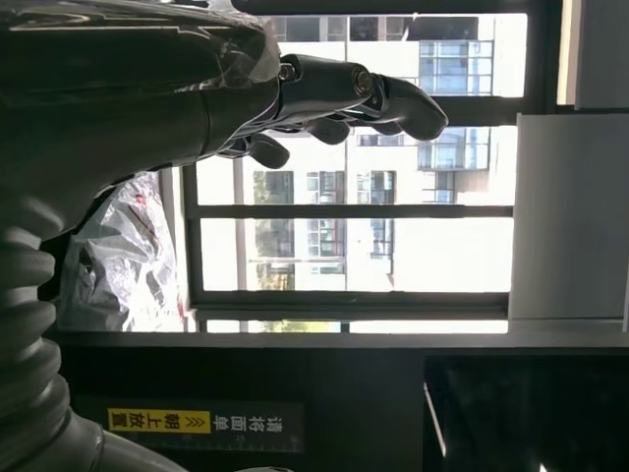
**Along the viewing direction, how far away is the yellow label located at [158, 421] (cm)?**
38.6 centimetres

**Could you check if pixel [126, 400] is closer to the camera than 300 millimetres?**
no

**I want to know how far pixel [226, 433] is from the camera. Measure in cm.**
38.1 centimetres

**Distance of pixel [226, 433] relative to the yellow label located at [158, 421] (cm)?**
6.2 centimetres

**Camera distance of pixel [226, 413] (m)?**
0.381 metres

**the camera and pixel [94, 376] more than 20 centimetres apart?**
yes

